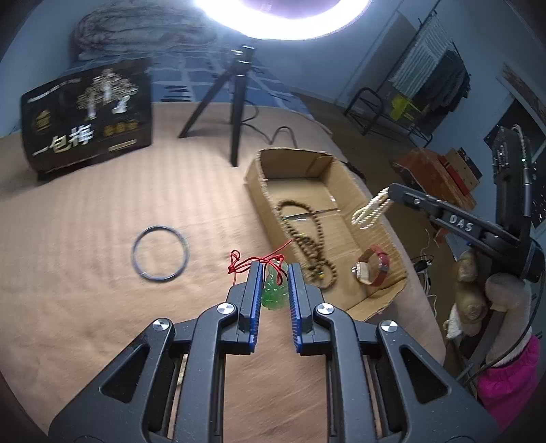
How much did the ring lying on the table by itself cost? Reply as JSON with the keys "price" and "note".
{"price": null, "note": "can't tell the price from a photo"}

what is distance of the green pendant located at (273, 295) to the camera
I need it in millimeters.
124 mm

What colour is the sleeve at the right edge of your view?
Bright pink

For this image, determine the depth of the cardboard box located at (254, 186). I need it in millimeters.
292 mm

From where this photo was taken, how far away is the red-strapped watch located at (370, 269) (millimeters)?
312 mm

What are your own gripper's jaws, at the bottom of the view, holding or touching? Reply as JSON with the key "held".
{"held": "a green pendant on a red cord"}

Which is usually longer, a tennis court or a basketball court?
A basketball court is usually longer than a tennis court.

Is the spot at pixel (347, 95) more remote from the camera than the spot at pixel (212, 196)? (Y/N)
Y

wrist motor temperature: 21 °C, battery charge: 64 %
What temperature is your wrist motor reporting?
21 °C

